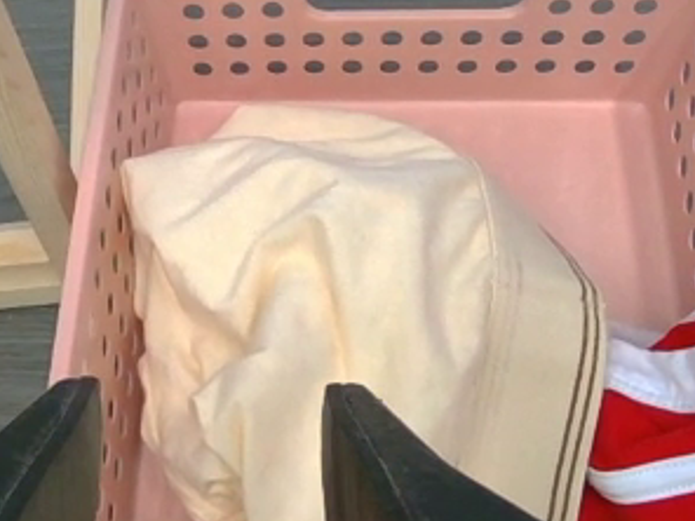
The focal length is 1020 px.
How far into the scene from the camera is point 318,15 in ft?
1.242

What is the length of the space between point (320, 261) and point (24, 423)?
17.6 centimetres

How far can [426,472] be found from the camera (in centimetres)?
10.6

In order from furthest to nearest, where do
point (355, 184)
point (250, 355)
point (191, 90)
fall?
point (191, 90) > point (355, 184) > point (250, 355)

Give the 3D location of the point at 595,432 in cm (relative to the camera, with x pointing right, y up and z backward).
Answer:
(6.8, -4.9, -29.4)

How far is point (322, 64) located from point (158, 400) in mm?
154

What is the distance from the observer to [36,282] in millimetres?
358

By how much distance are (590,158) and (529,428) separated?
0.507ft

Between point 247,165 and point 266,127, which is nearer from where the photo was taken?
point 247,165

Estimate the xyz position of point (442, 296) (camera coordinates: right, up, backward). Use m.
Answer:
(0.026, -0.010, -0.291)

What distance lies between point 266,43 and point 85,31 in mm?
81

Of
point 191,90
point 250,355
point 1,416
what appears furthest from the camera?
point 191,90

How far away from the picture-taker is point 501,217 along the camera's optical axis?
1.049ft

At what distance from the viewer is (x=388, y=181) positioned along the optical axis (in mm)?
301

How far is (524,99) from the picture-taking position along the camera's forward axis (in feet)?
1.376

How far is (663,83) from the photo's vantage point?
1.316 feet

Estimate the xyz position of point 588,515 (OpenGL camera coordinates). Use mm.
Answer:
(65, -71, -289)

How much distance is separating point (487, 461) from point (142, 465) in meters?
0.128

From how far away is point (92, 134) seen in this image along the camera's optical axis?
1.029ft

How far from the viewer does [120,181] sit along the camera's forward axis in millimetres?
332

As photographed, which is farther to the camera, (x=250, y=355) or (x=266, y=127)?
(x=266, y=127)

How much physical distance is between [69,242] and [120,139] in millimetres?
55
